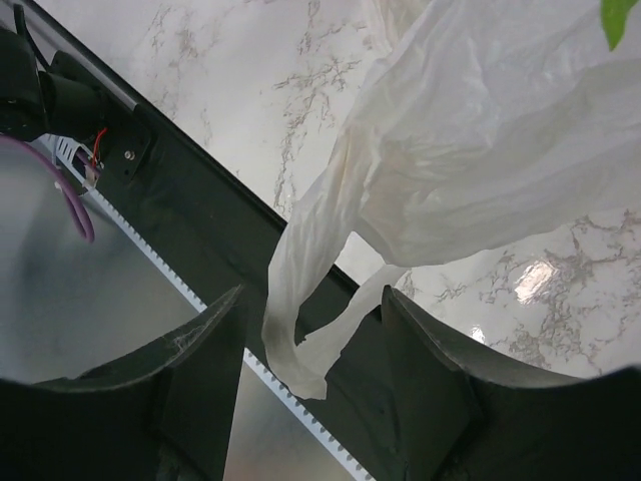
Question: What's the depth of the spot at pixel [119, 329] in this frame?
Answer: ~46.9 cm

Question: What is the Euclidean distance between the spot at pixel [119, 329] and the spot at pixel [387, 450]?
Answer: ~33.6 cm

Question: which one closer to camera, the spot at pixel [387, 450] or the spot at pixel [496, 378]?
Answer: The spot at pixel [496, 378]

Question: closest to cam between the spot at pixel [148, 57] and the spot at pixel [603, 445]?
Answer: The spot at pixel [603, 445]

